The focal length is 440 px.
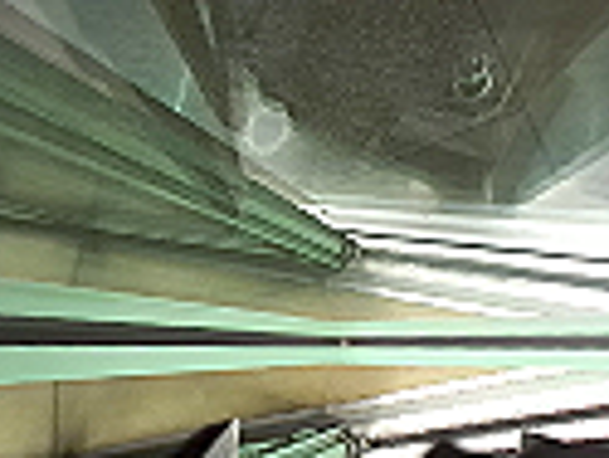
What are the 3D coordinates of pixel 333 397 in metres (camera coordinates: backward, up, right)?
(-1.117, -0.428, 0.074)

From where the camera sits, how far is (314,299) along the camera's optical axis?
3.898ft

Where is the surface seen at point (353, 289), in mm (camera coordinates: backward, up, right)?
(-1175, -163, 130)

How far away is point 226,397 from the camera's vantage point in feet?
3.776

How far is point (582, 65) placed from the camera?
19.9 cm

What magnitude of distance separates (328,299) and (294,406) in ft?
0.932

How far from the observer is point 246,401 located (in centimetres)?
114.0

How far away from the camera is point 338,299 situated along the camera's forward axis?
1.194 m

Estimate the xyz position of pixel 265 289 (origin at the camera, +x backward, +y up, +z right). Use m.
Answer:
(-1.224, -0.169, -0.108)

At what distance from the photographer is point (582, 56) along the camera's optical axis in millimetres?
190

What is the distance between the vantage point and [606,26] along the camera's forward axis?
0.548ft

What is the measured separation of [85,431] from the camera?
125.9cm

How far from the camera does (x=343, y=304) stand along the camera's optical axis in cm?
118.4
